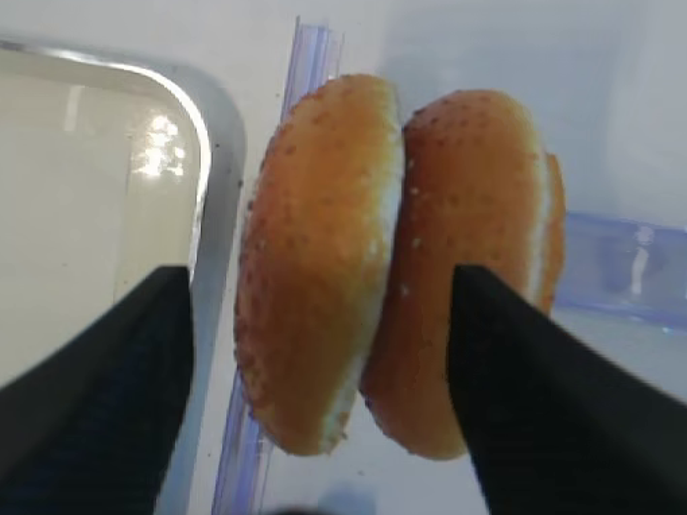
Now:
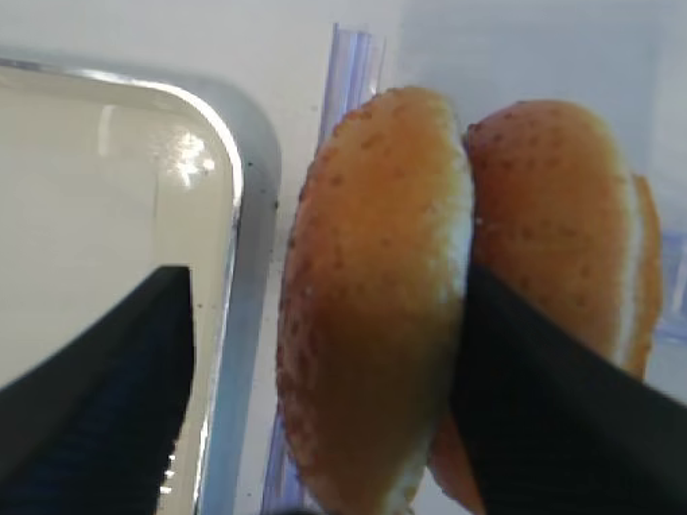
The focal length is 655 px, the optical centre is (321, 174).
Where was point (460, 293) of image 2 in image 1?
[388, 244]
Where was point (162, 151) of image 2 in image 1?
[136, 132]
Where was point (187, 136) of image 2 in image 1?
[161, 119]
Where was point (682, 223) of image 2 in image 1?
[608, 208]
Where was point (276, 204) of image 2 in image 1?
[241, 183]
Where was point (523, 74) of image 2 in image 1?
[469, 70]
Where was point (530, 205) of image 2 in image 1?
[457, 177]
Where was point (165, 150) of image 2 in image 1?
[139, 131]
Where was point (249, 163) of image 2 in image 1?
[217, 145]
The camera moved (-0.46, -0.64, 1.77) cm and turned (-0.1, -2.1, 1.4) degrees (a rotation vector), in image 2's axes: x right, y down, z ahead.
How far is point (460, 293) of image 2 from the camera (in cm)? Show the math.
In image 1: (388, 244)
Lens distortion: small
With the camera's turn undone = (388, 244) rotated by (0.1, 2.1, -1.4) degrees = (414, 241)
Parallax in y = 241 - 293 = -52 px
Pixels from centre = 241 - 174 = 67 px
Depth = (focal length × move down - pixels from centre × move ahead) / parallax = (655 × (-0.64) - 67 × 1.77) / (-52) = (-419.2 - 118.59) / (-52) = -537.79 / (-52) = 10.3 cm
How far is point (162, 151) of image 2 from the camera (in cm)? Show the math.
In image 1: (136, 132)
Lens distortion: small
With the camera's turn undone = (136, 132) rotated by (0.1, 2.1, -1.4) degrees = (161, 135)
Parallax in y = 135 - 151 = -16 px
Pixels from centre = 135 - 174 = -39 px
Depth = (focal length × move down - pixels from centre × move ahead) / parallax = (655 × (-0.64) - (-39) × 1.77) / (-16) = (-419.2 - (-69.03)) / (-16) = -350.17 / (-16) = 21.9 cm
